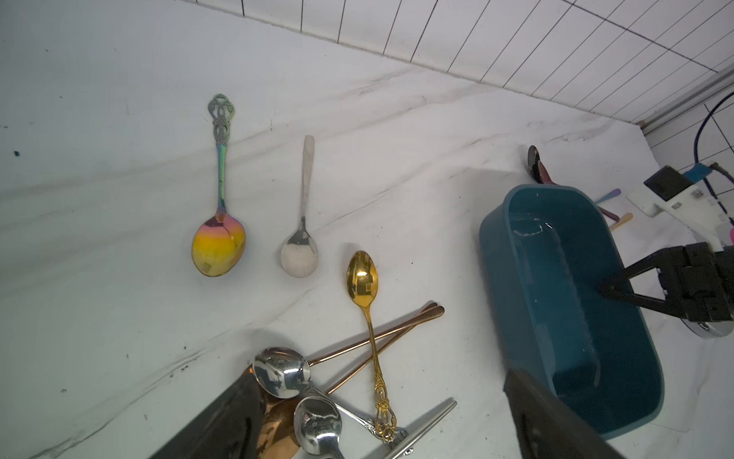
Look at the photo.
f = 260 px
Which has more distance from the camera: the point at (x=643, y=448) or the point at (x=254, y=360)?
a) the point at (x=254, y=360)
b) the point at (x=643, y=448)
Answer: b)
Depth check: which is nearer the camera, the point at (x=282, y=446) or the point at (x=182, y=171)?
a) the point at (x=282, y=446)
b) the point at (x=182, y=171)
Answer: a)
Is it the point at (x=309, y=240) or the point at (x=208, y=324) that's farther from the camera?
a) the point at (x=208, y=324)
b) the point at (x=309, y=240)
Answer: b)
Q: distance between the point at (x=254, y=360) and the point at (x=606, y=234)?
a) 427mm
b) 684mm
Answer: a)
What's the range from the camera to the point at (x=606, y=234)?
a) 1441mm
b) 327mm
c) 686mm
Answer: b)
